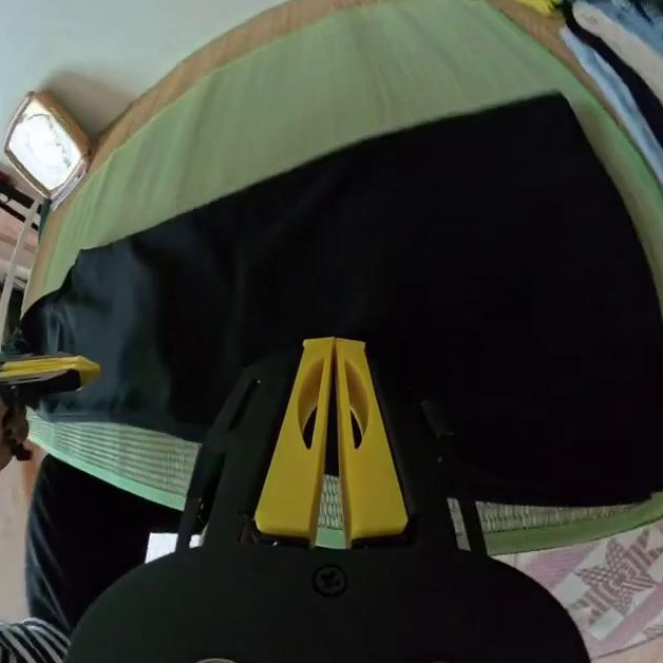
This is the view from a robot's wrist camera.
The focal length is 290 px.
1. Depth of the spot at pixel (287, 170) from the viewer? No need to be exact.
The z-distance from the camera to the spot at pixel (287, 170) is 272 mm.
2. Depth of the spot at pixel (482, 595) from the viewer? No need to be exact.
The z-distance from the camera to the spot at pixel (482, 595) is 37 mm.
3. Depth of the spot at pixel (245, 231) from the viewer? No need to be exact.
The z-distance from the camera to the spot at pixel (245, 231) is 260 mm.
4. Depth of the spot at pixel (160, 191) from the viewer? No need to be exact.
The z-distance from the camera to the spot at pixel (160, 191) is 399 mm.
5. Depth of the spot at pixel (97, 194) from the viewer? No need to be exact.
The z-distance from the camera to the spot at pixel (97, 194) is 562 mm.
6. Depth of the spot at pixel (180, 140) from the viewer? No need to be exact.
The z-distance from the camera to the spot at pixel (180, 140) is 416 mm.
